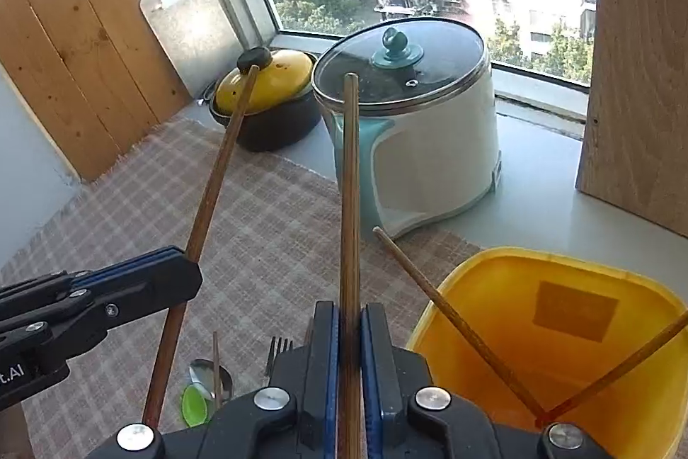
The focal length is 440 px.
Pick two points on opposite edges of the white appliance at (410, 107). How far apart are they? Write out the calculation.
True size ~ 19.1 cm
Opposite edges: (386, 23), (442, 217)
Size in pixels = sqrt((442 - 386)**2 + (217 - 23)**2) = 202 px
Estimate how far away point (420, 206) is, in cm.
40.5
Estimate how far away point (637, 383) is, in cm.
20.2
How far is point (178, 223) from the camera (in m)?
0.549
